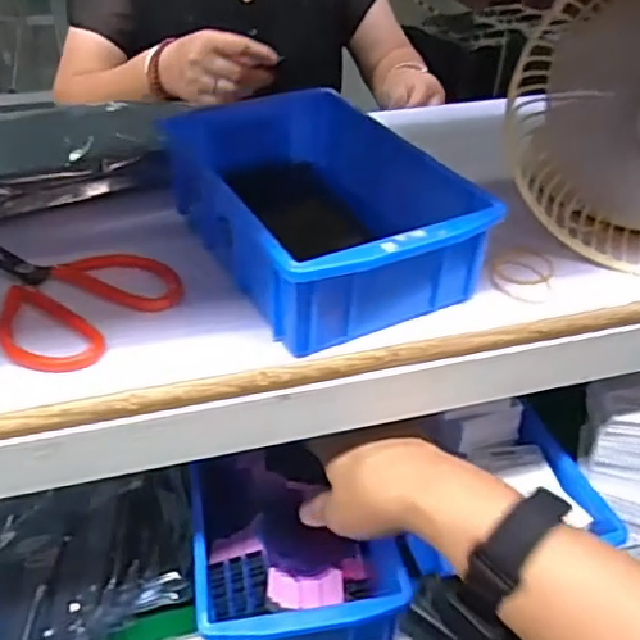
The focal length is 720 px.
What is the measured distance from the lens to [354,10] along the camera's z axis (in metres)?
1.02

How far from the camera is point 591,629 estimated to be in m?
0.35

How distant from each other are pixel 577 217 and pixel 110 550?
1.279ft

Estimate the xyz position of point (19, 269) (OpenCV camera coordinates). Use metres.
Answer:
(-0.178, -0.030, 0.420)

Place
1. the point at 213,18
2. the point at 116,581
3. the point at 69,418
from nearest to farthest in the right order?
the point at 69,418 < the point at 116,581 < the point at 213,18

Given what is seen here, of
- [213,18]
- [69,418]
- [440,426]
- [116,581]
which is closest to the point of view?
[69,418]

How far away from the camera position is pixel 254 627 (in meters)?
0.45

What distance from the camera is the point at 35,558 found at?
49.9 centimetres

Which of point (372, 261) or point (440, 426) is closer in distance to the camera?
point (372, 261)

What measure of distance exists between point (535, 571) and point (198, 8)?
2.687 ft

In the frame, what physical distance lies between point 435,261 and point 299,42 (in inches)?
28.36

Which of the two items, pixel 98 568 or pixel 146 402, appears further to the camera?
pixel 98 568

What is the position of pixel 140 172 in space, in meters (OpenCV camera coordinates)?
(-0.124, -0.102, 0.488)

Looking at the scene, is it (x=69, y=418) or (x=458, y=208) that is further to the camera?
(x=458, y=208)

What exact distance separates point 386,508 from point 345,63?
32.29 inches

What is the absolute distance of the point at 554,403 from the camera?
0.59 m

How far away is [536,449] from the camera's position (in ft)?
1.87

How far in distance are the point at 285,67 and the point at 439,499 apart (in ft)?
2.53

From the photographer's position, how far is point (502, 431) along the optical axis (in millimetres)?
575

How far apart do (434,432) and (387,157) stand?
0.22 meters

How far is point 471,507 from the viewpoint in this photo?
15.36 inches

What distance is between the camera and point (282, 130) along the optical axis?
1.630 feet

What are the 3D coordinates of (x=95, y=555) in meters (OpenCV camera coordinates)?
(-0.154, 0.161, 0.502)
